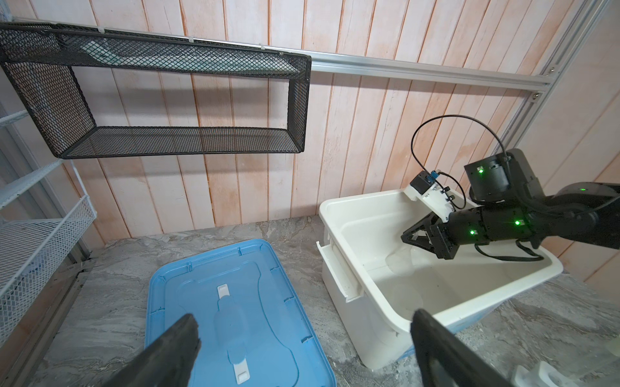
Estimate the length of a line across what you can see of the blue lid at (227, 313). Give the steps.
Physical span ≈ 27.3 cm
Opposite edges: (147, 313), (305, 313)
Span in the image = 305 - 147 = 158 px
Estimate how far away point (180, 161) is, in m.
0.465
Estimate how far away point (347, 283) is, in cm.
29.4
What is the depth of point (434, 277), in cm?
50.1
